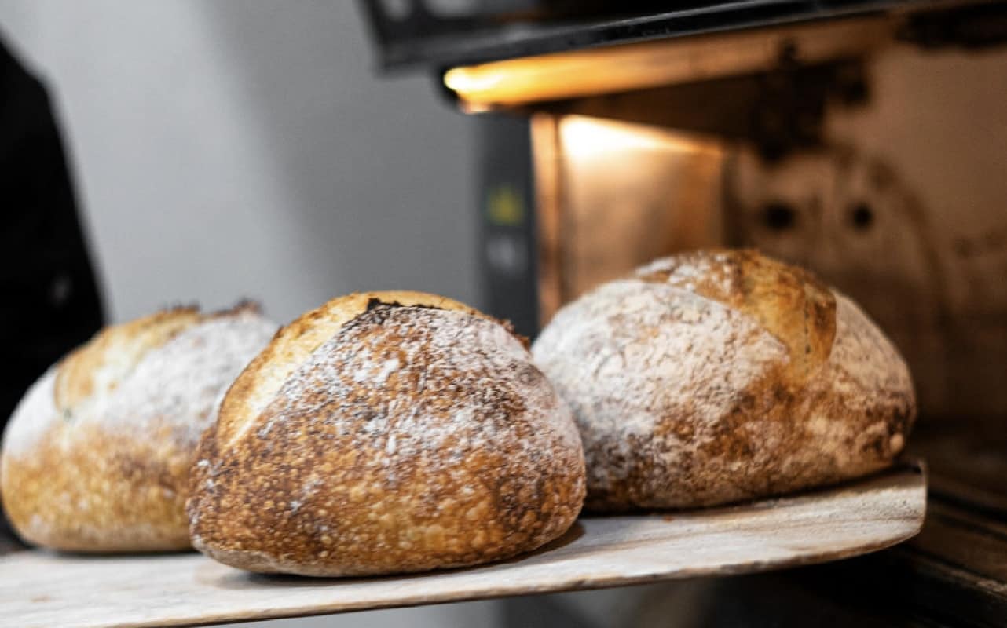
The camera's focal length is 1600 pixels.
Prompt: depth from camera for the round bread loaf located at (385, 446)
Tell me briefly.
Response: The round bread loaf located at (385, 446) sits about 30.9 in away.

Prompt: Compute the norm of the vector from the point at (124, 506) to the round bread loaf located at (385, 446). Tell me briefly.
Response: That's roughly 8.3 in.

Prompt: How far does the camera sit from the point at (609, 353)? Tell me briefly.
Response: The depth is 35.3 in.

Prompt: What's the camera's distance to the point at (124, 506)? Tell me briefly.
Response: Somewhere near 36.0 in.

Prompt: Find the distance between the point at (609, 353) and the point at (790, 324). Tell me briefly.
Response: Just about 4.1 in.

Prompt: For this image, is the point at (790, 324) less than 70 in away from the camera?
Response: yes

